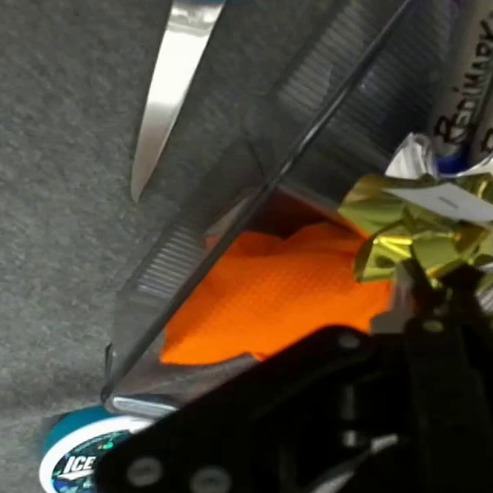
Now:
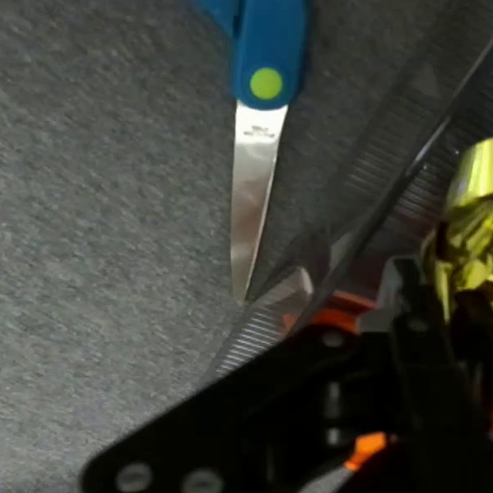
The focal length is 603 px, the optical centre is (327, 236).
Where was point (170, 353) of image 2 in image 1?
[97, 259]
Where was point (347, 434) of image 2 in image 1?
on the gripper
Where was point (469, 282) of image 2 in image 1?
moved
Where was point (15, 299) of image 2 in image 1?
out of view
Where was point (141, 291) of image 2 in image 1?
[74, 190]
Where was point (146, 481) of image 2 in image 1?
on the gripper
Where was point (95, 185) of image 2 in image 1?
[40, 69]
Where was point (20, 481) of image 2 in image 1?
out of view
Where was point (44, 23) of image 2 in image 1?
out of view
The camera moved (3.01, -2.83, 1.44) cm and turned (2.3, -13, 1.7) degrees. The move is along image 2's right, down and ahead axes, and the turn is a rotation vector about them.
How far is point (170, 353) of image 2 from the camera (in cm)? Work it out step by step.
Same point in image 1: (97, 259)
Lens distortion: small
Corrected for the turn = (97, 259) rotated by (-2.3, 13, -1.7) degrees = (244, 286)
Parallax in x = 244 − 170 = 74 px
Pixels from centre = 244 − 327 = -83 px
Depth = (focal length × move right − pixels from centre × move ahead) / parallax = (603 × 3.01 − (-83) × 1.44) / 74 = (1815.03 − (-119.52)) / 74 = 1934.55 / 74 = 26.1 cm
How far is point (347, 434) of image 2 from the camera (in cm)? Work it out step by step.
Same point in image 1: it moves with the camera, so can't triangulate
Estimated depth ≈ 12.2 cm
